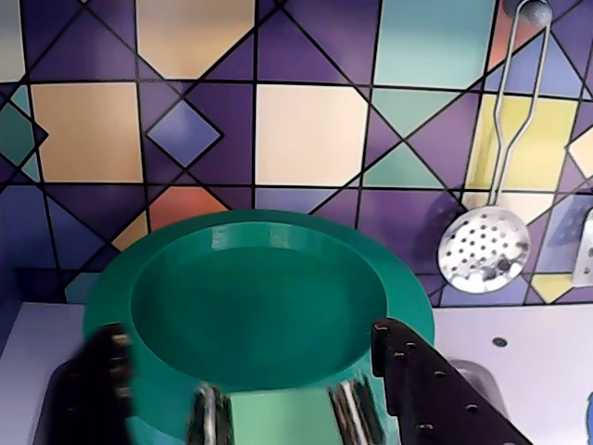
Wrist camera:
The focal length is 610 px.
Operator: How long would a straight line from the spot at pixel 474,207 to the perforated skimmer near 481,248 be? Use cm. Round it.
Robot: 3 centimeters.
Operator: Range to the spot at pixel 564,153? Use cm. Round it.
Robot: 36 centimeters.
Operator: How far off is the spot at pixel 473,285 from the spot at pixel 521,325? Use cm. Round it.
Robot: 6 centimeters.
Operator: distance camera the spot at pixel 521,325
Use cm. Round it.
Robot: 39 centimeters.
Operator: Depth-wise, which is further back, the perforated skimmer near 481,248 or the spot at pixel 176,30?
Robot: The perforated skimmer near 481,248.
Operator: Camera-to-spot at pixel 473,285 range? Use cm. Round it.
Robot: 37 centimeters.
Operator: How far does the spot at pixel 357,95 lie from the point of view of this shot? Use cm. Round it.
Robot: 33 centimeters.
